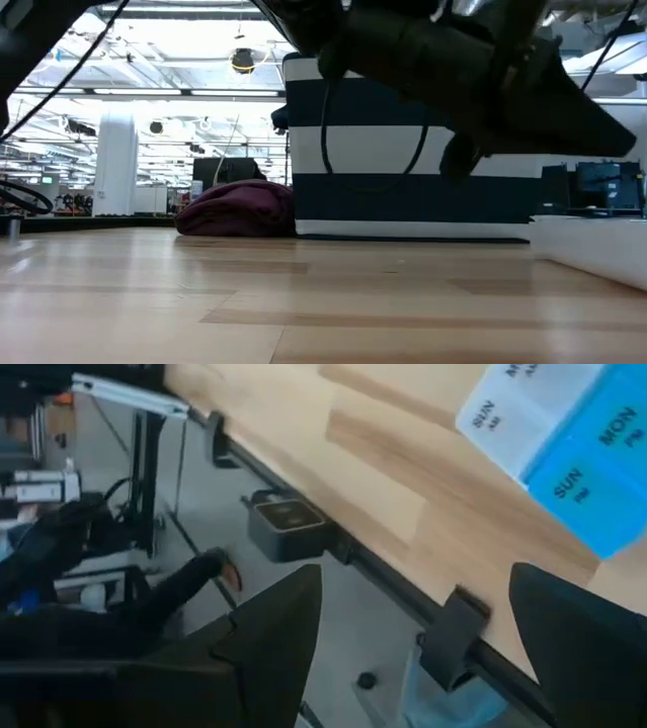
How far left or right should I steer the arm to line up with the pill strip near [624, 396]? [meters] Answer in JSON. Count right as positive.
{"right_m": 0.076}

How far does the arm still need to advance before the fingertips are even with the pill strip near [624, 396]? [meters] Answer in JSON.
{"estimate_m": 0.049}

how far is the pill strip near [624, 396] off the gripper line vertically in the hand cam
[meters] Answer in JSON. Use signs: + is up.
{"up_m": 0.043}

